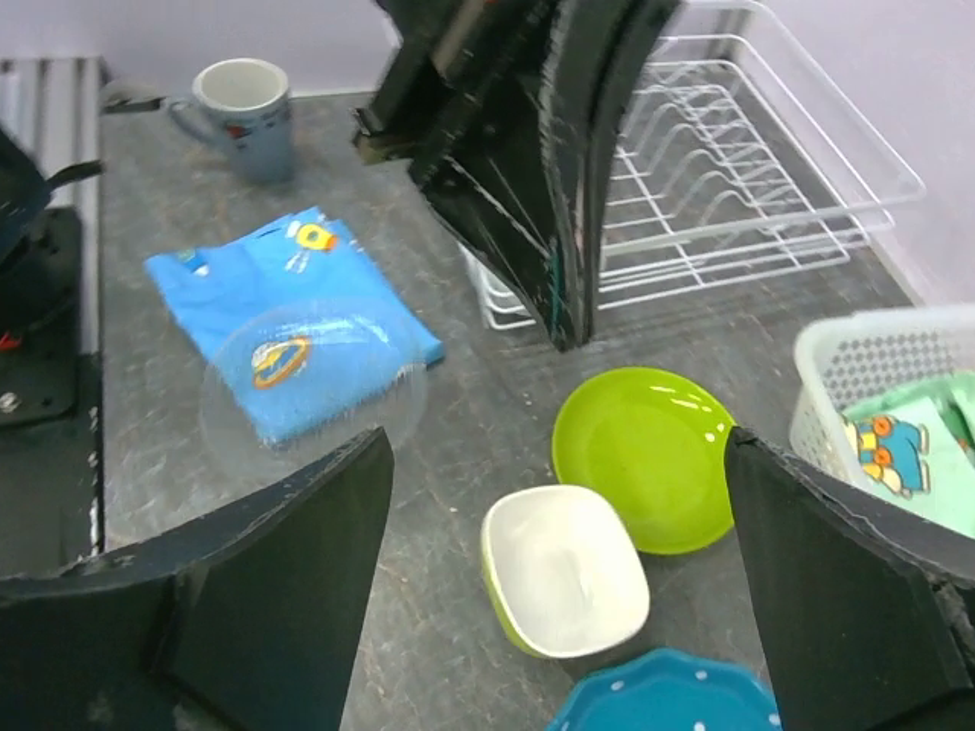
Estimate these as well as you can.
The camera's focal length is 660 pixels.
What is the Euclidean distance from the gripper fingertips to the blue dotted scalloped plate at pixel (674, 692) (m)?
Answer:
approx 0.321 m
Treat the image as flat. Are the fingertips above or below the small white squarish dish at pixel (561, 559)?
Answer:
The fingertips appear above the small white squarish dish at pixel (561, 559) in the image.
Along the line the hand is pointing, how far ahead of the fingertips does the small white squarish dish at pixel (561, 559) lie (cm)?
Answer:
Looks like 9.4 cm.
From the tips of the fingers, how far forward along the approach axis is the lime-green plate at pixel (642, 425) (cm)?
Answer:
20.7 cm or so.
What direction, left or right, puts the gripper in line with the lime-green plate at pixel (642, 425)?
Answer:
Right!
